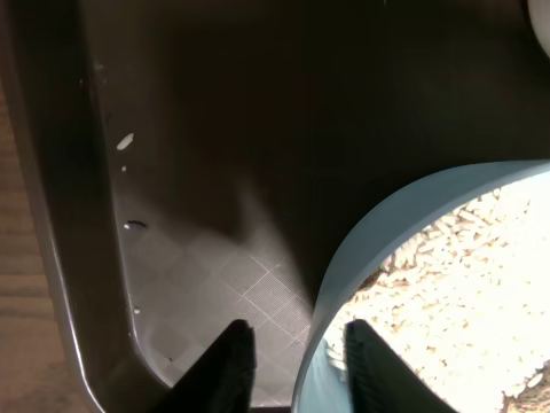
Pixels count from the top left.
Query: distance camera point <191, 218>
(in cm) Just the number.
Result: 11.7
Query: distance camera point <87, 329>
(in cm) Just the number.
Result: 11.7
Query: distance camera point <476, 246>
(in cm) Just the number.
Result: 10.8
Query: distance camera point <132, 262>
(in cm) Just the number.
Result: 12.2
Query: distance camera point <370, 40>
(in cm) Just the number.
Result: 10.1
